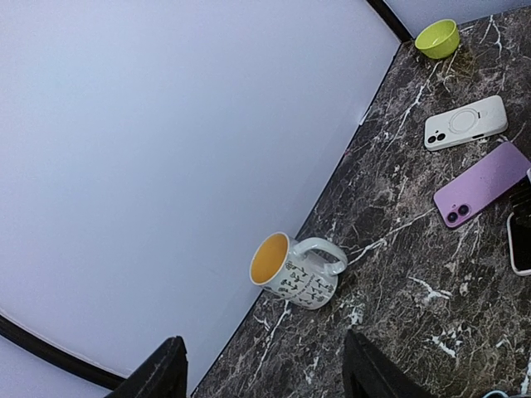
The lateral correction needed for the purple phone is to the right.
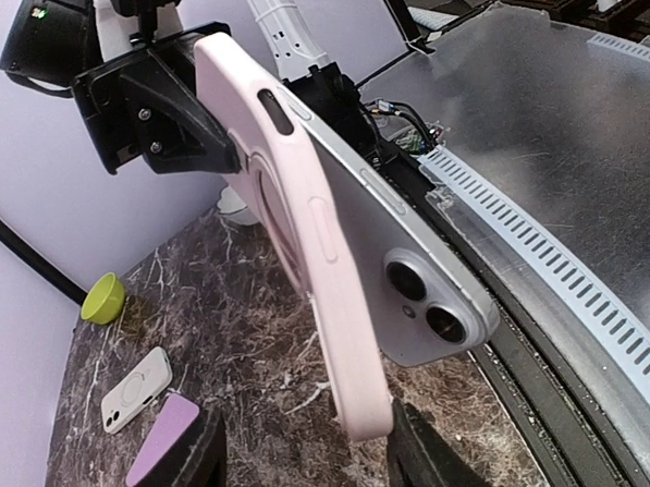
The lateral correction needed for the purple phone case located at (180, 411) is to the left.
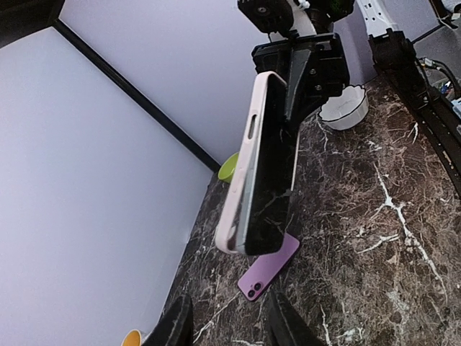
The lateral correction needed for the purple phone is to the right.
